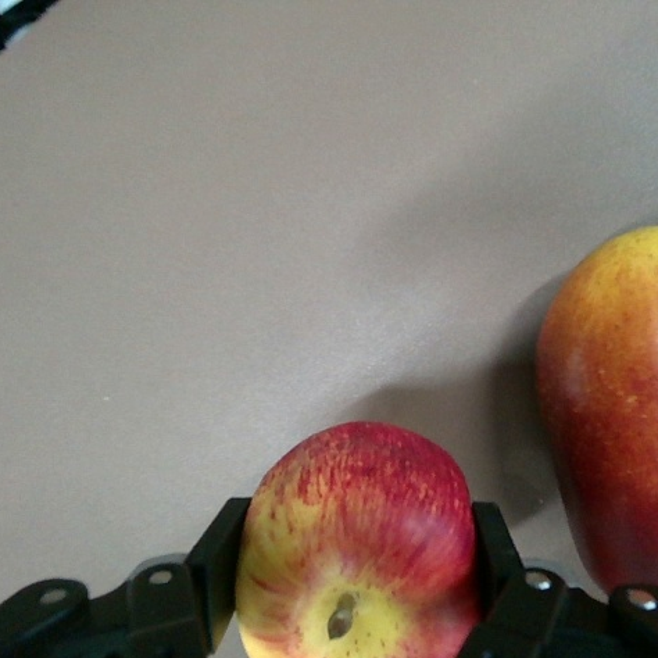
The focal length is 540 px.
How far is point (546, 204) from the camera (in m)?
0.201
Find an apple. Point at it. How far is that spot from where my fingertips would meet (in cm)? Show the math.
Where the fingertips would meet: at (362, 542), depth ≈ 16.4 cm
Apple: at (357, 547), depth ≈ 12.4 cm
Forward = object depth − fingertip depth = 12.4 − 16.4 = -4.0 cm
Right of the fingertips ≈ 0.1 cm
Down from the fingertips ≈ -1.4 cm
Distance = √(forward² + right² + down²) = √((-4.0)² + 0.1² + (-1.4)²) = 4.2 cm
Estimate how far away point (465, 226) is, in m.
0.206
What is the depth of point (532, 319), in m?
0.204
